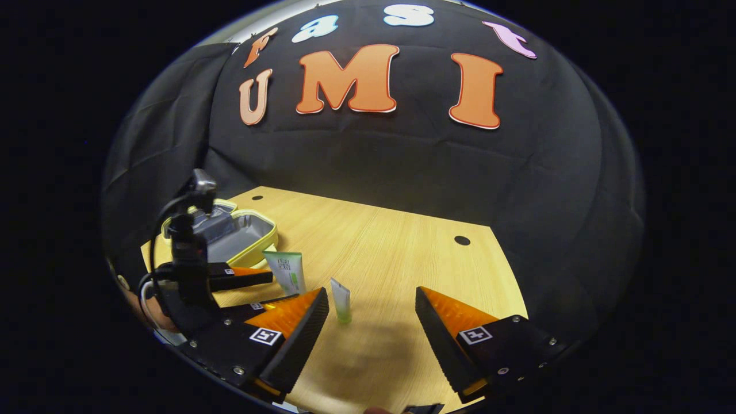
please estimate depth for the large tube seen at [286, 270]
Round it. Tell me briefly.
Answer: The large tube seen at [286, 270] is at a depth of 0.24 m.
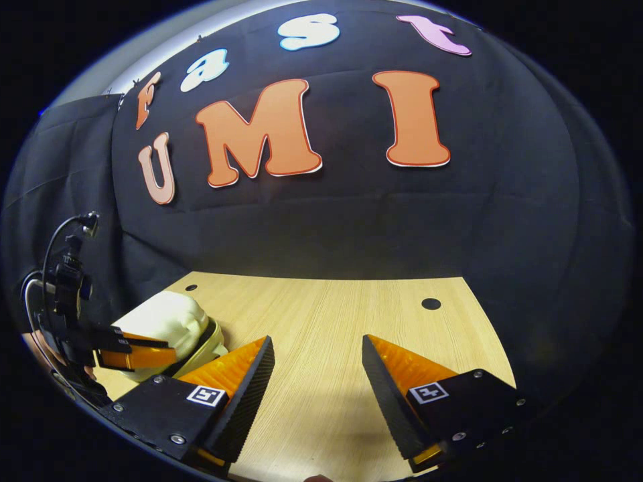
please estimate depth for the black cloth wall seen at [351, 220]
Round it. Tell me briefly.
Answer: The black cloth wall seen at [351, 220] is at a depth of 0.57 m.
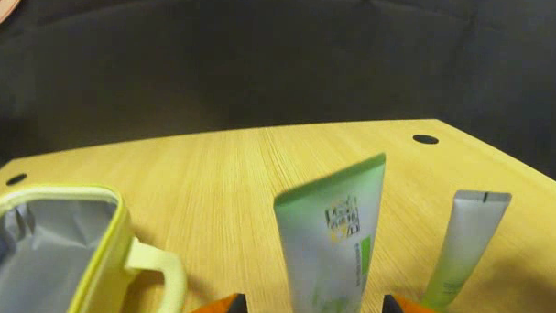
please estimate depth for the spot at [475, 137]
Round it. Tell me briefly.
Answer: The spot at [475, 137] is at a depth of 0.57 m.
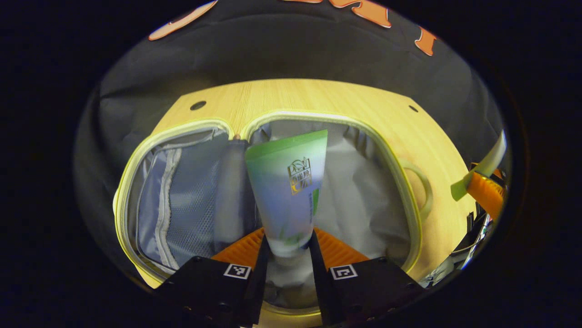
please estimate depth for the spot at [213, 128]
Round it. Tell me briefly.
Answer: The spot at [213, 128] is at a depth of 0.21 m.
